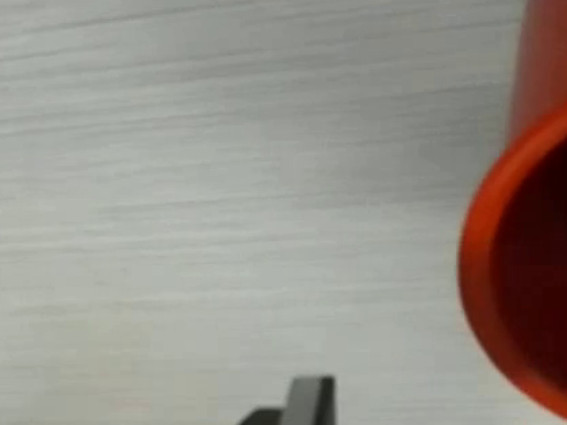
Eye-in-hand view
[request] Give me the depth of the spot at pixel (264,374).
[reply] Depth: 0.34 meters.
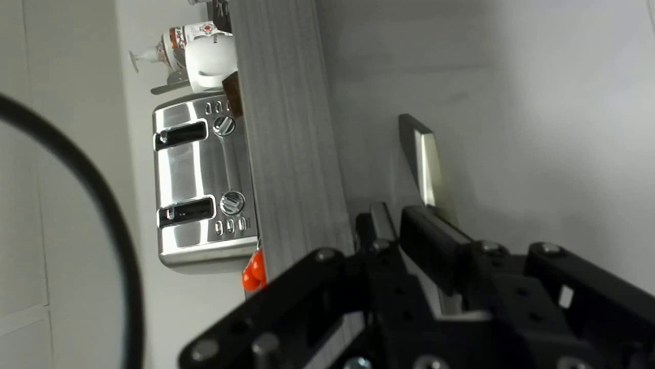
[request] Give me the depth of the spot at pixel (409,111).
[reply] Depth: 0.20 meters.
